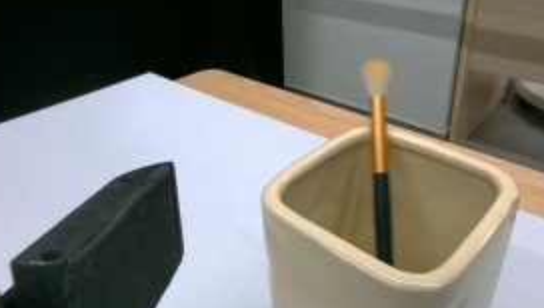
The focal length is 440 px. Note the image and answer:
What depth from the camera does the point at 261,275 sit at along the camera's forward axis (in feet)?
0.895

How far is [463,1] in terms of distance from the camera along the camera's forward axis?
121.6 centimetres

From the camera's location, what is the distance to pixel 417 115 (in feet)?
4.884

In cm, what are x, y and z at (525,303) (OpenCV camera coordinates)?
(14.6, 8.6, 23.3)

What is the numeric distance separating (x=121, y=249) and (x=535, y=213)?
1.121 feet

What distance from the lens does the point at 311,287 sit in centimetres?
15.5

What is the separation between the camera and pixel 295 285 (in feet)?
0.537

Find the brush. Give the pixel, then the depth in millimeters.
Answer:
(379,177), 181 millimeters

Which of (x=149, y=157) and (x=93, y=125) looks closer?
(x=149, y=157)

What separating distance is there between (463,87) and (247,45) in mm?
742

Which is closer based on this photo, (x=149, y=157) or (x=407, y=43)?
(x=149, y=157)

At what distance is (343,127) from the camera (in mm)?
467

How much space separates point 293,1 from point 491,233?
166.2 cm

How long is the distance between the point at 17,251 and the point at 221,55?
4.399 ft

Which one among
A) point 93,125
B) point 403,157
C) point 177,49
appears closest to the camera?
point 403,157

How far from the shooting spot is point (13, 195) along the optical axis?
375 millimetres

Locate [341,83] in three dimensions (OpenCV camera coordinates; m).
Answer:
(0.272, -0.276, 1.675)

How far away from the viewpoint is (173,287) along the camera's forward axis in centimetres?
27.2
